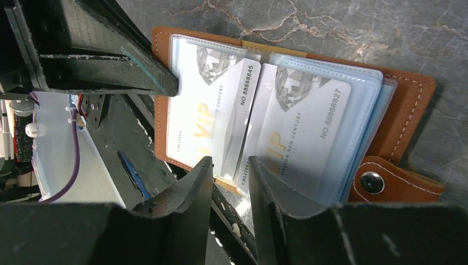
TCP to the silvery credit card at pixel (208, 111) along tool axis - 0.032 m
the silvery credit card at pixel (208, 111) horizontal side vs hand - left
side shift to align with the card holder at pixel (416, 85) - right: 0.078 m
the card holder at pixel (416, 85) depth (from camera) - 0.099 m
